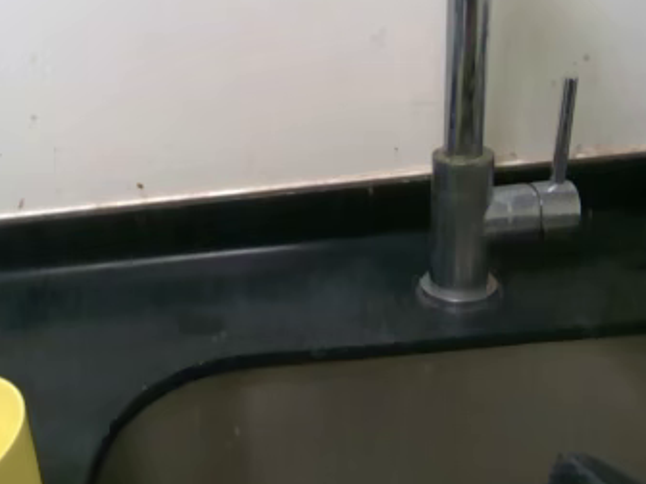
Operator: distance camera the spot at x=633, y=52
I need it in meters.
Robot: The depth is 0.485 meters.
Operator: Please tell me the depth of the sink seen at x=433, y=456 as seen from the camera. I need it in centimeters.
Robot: Its depth is about 40.3 centimeters.
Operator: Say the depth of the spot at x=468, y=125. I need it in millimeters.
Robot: 377 millimeters.
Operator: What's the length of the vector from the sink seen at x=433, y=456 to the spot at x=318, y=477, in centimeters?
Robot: About 7.4 centimeters, straight-line.
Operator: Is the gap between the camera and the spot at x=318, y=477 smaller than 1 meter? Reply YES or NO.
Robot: YES
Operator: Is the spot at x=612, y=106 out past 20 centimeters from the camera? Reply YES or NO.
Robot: YES
